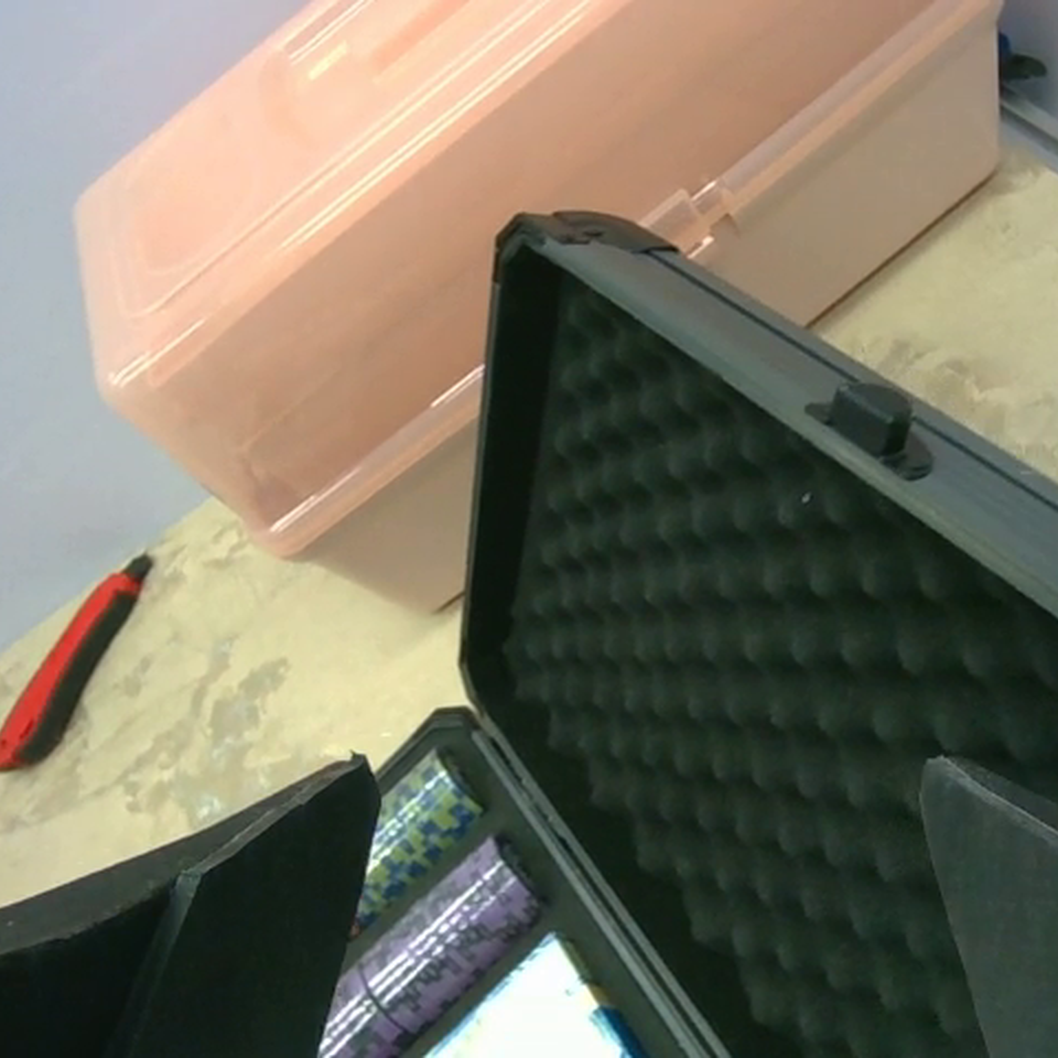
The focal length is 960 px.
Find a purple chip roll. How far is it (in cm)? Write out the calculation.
Position in the image: (472, 915)
Endpoints: (390, 929), (458, 999)
Size in pixels = sqrt((458 - 390)^2 + (999 - 929)^2) = 98 px
Real size ≈ 3.6 cm
Distance from the camera = focal length * real size / size in pixels = 960 * 3.6 / 98 = 35.3 cm
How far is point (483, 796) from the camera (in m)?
0.390
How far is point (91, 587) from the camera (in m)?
0.687
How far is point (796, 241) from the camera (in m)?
0.454
